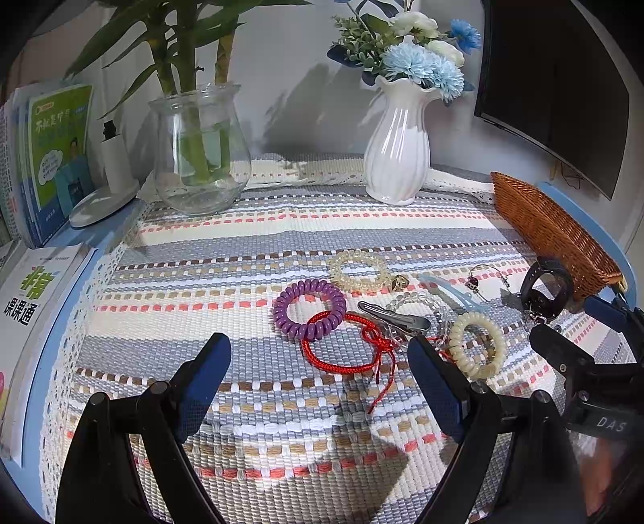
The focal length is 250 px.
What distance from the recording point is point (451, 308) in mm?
190

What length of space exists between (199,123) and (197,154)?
3.7cm

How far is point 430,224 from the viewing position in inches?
11.56

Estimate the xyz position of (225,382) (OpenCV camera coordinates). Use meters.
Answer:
(-0.058, 0.070, 0.132)

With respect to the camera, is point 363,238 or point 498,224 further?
point 498,224

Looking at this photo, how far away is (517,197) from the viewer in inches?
11.14

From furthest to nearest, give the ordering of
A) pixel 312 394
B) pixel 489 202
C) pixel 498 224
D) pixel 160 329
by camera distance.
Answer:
pixel 489 202
pixel 498 224
pixel 160 329
pixel 312 394

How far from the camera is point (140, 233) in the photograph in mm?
242

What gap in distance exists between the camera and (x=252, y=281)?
19.9 centimetres

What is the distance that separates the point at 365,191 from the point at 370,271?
17.2 centimetres

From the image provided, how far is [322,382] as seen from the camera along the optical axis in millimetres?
139

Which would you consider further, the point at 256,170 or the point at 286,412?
the point at 256,170

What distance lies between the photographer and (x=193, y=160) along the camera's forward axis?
0.23 m

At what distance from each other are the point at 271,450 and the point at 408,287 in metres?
0.17

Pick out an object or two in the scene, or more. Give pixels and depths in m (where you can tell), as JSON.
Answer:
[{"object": "silver clip", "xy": [396, 317], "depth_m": 0.167}, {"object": "cream coil band", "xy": [477, 344]}, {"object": "striped woven mat", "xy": [242, 250], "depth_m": 0.231}, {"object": "glass jar", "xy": [199, 152]}, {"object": "red cord bracelet", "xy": [342, 342]}, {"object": "clear bead bracelet", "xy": [358, 269]}]

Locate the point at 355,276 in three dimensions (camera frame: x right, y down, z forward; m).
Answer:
(0.030, 0.007, 0.212)

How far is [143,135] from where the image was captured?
0.32m

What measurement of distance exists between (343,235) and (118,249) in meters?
0.27
